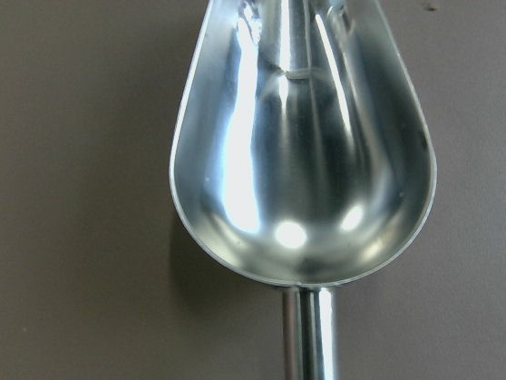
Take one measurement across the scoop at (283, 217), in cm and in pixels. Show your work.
Real size ≈ 8.9 cm
Endpoints: (180, 217), (425, 217)
Apparent size = 425 − 180 = 245 px
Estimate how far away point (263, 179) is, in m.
0.171
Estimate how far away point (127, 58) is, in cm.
20.4
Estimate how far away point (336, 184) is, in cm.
16.3
